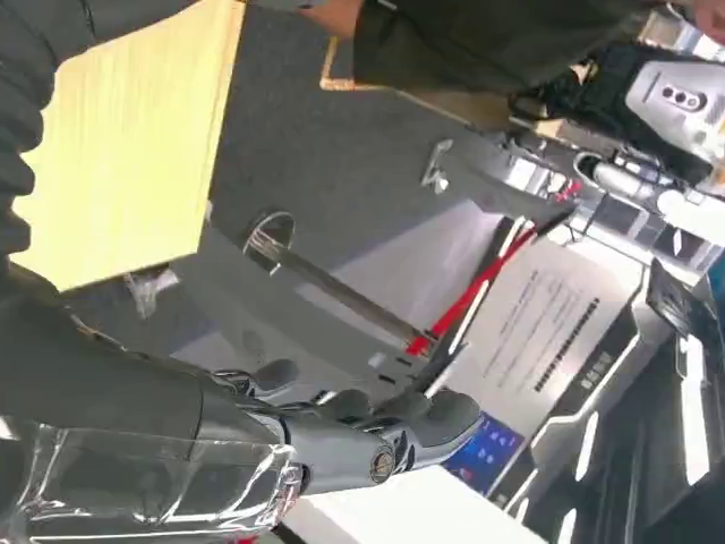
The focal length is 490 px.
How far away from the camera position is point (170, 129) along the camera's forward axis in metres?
0.530

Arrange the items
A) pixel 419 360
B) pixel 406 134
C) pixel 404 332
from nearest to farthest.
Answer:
pixel 419 360 < pixel 404 332 < pixel 406 134

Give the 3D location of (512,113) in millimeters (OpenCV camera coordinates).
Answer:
(623, -656, 2036)

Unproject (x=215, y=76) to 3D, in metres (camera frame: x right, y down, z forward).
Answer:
(-0.164, -0.219, 0.548)

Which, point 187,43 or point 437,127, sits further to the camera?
point 437,127

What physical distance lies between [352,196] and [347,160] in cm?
30.2

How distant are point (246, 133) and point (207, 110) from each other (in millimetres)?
1294

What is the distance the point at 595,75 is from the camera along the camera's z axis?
175.4 centimetres

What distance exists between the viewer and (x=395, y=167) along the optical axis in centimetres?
313.6

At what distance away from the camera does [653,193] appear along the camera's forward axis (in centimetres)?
170.8

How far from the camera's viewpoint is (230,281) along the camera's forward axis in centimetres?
160.2

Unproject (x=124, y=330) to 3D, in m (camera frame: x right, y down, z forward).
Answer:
(-0.852, 0.209, 1.737)

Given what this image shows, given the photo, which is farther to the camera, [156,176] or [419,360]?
[419,360]

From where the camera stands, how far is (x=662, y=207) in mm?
1715

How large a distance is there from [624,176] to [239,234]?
150.1cm

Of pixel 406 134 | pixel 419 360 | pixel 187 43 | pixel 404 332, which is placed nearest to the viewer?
pixel 187 43

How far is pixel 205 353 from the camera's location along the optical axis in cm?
227.6

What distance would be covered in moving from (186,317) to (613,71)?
6.107 feet

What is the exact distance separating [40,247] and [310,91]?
66.77 inches

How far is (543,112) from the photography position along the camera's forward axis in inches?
76.41

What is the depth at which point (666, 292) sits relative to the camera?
468.3cm

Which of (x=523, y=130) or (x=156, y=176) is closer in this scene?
(x=156, y=176)

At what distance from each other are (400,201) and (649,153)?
75.94 inches
